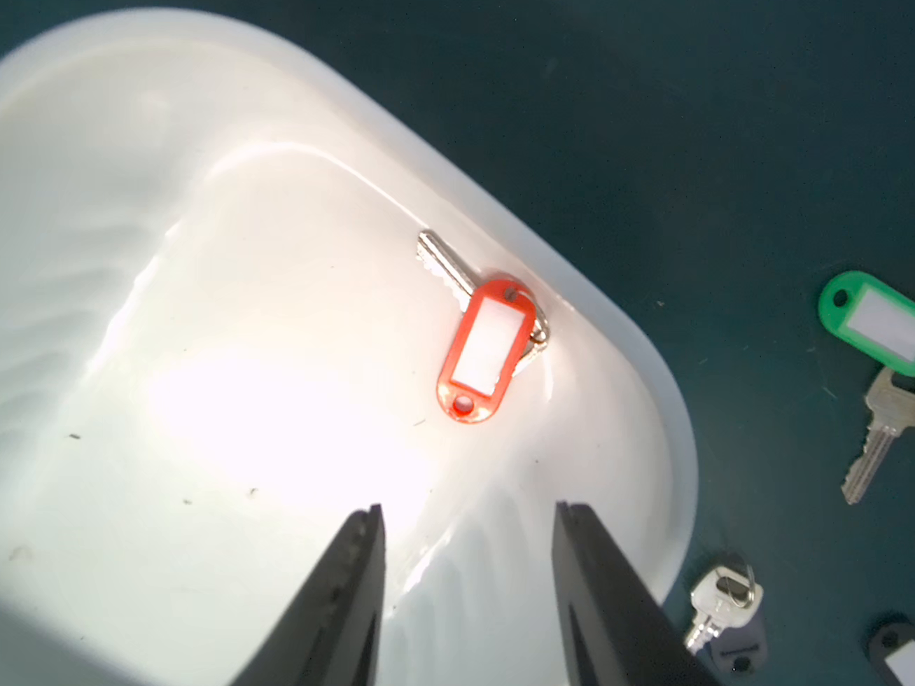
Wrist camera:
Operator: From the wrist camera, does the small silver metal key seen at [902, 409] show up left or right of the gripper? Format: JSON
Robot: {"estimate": "right"}
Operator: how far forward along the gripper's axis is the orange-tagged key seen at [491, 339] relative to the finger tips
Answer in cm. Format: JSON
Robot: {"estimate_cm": 6.9}
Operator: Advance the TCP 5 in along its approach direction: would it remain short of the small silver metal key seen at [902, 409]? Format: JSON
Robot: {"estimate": false}
